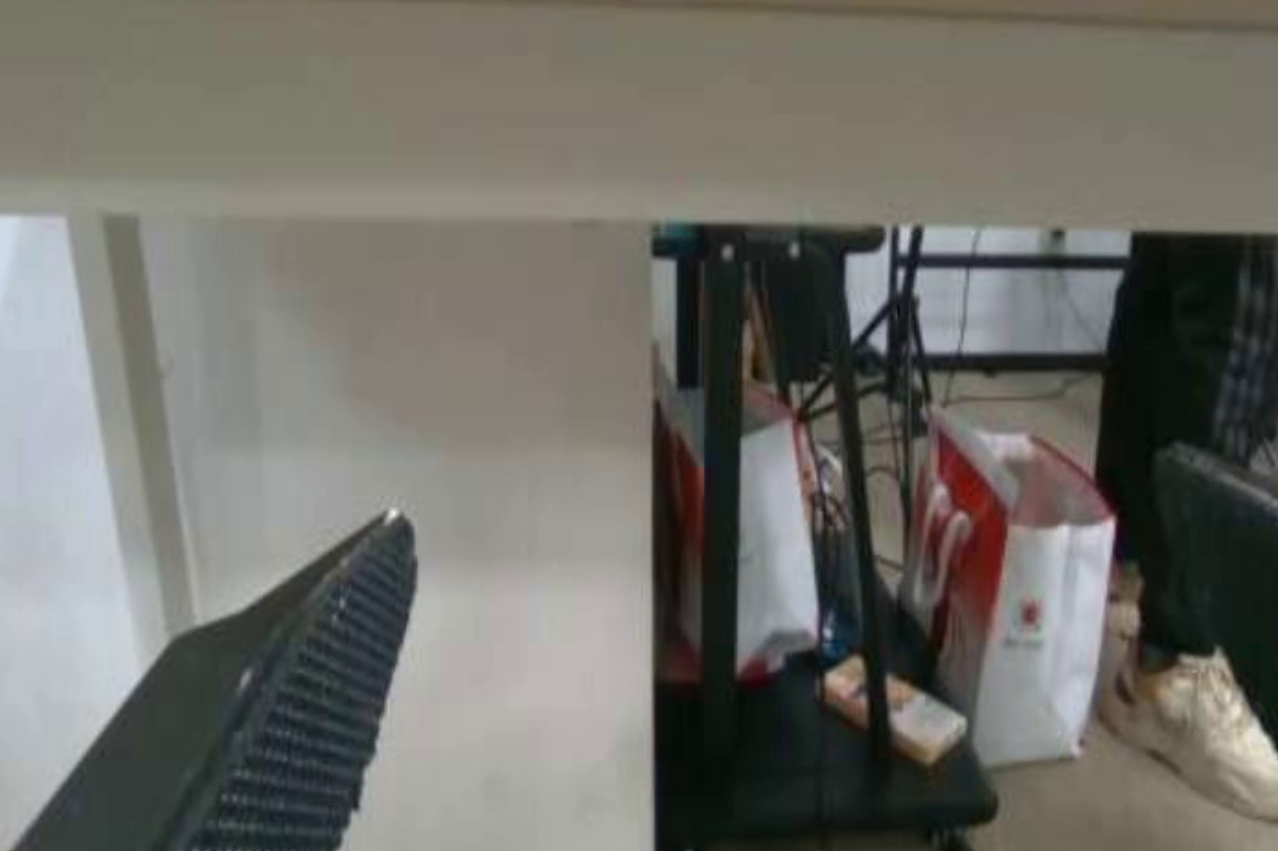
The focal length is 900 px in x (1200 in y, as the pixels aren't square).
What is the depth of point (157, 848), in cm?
7.1
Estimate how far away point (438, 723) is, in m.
0.90
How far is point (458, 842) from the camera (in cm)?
93.6
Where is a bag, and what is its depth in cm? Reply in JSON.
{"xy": [1014, 526], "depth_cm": 115.4}
